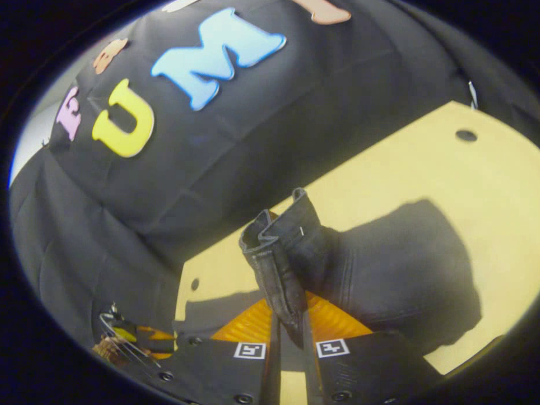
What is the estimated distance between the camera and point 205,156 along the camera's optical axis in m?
0.586

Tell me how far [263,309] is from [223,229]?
689 mm

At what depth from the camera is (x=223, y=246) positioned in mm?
550

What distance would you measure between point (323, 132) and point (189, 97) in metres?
0.448

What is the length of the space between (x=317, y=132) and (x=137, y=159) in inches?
26.53

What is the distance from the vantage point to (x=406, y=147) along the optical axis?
1.054ft

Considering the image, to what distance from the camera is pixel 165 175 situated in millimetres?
626

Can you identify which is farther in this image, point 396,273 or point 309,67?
point 309,67

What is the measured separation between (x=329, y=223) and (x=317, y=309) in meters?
0.249

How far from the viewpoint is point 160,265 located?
31.00 inches

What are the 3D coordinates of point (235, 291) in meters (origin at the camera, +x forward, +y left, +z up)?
(0.378, 0.085, -0.230)

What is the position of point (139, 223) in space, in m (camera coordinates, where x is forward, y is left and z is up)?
(0.765, 0.661, -0.111)

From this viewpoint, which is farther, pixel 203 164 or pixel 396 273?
pixel 203 164

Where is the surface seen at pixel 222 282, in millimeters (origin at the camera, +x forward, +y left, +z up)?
(432, 128, -231)

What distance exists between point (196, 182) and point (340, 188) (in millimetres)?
497

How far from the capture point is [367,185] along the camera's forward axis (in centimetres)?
33.9

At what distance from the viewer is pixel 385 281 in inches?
6.85

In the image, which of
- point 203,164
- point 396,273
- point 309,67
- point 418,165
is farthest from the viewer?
point 203,164

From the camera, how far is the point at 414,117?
0.443 m

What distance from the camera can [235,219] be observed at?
738 millimetres

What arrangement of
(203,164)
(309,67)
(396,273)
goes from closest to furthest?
(396,273) < (309,67) < (203,164)

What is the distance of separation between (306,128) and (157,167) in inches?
21.81
